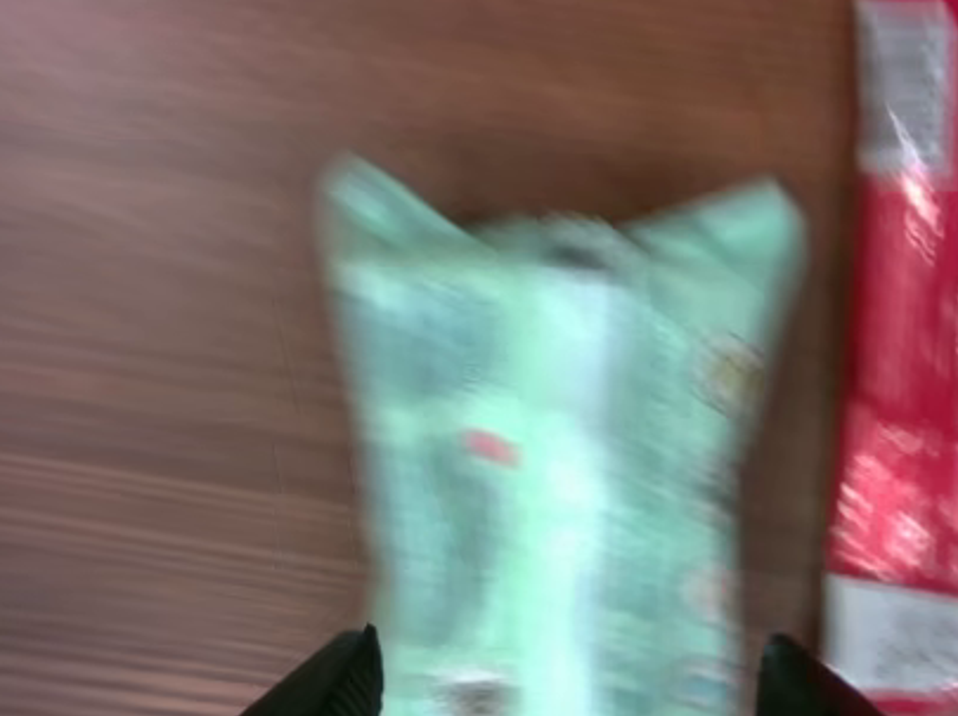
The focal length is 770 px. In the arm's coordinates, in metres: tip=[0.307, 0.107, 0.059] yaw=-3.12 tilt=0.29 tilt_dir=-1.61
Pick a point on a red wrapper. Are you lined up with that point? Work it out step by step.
Red wrapper: pixel (956, 22)
Spot straight below the gripper: (564, 555)
Error right in the image ≈ 0.073 m
Error up in the image ≈ 0.096 m
Image right, in the arm's axes = (cos(yaw), sin(yaw)) = (cos(-3.12), sin(-3.12)) = (-1.000, -0.022)
Image up, in the arm's axes = (-sin(yaw), cos(yaw)) = (0.022, -1.000)
Move = error right · image right + error up · image up = 0.073 · (-1.000, -0.022) + 0.096 · (0.022, -1.000) = (-0.071, -0.098) m
New position = tip + move = (0.307, 0.107) + (-0.071, -0.098) = (0.236, 0.009) m
Length of the move = √((-0.071)² + (-0.098)²) = 0.121 m
Lined up (within 0.02 m)? 0.121 ≥ 0.02, so no
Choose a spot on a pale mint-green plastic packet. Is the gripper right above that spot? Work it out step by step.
Pale mint-green plastic packet: pixel (561, 339)
Spot straight below the gripper: (564, 555)
Error right in the image ≈ -0.001 m
Error up in the image ≈ 0.039 m
Image right, in the arm's axes = (cos(yaw), sin(yaw)) = (cos(-3.12), sin(-3.12)) = (-1.000, -0.022)
Image up, in the arm's axes = (-sin(yaw), cos(yaw)) = (0.022, -1.000)
Move = error right · image right + error up · image up = -0.001 · (-1.000, -0.022) + 0.039 · (0.022, -1.000) = (0.002, -0.039) m
New position = tip + move = (0.307, 0.107) + (0.002, -0.039) = (0.309, 0.068) m
Length of the move = √(0.002² + (-0.039)²) = 0.039 m
Lined up (within 0.02 m)? 0.039 ≥ 0.02, so no
